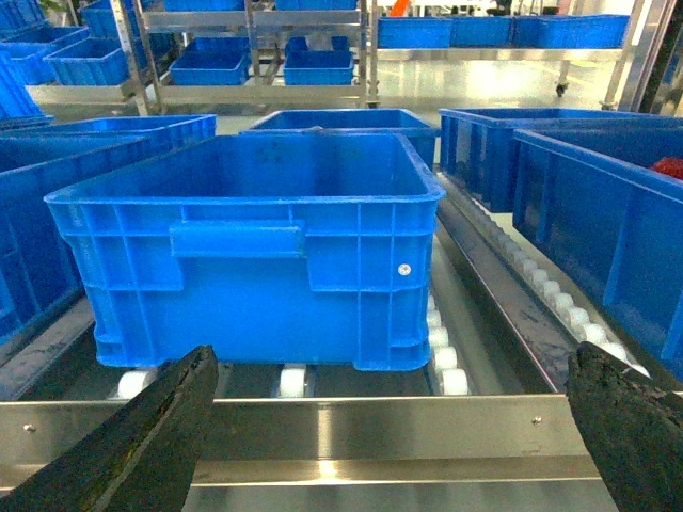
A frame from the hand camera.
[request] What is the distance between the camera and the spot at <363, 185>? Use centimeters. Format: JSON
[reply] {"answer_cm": 74}
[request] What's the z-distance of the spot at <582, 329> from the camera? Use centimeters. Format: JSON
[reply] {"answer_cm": 46}
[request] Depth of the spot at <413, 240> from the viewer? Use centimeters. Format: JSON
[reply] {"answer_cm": 33}
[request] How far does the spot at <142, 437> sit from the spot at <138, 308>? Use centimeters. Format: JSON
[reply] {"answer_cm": 33}
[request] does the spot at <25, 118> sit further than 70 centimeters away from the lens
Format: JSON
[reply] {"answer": true}
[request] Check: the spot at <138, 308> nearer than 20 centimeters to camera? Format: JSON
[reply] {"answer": false}
